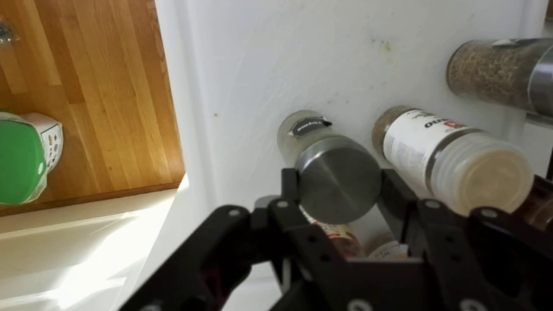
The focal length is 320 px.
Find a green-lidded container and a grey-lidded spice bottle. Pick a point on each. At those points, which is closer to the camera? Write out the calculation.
Green-lidded container: at (22, 151), depth ≈ 96.0 cm
Grey-lidded spice bottle: at (500, 69), depth ≈ 19.5 cm
Compare the depths: 19.5 < 96.0
Answer: grey-lidded spice bottle
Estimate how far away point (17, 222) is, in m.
1.175
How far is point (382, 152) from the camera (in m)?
0.241
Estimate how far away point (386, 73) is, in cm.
23.8
